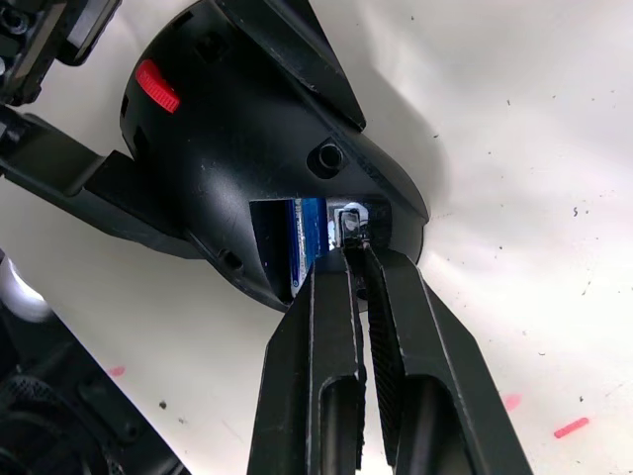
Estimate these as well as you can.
**Compute the depth of the point at (x=190, y=136) in camera coordinates.**
103mm.

**camera distance: the point at (x=365, y=28) less than the point at (x=336, y=347)? Return a boolean.**
False

**How far is the point at (x=554, y=344) beyond the point at (x=198, y=130) as seen from the camera?**
21mm.

**i need the depth for the point at (x=471, y=42)**
112mm.

**how about the point at (x=524, y=419), is it farther than 71mm from the camera
Return a boolean.**
True

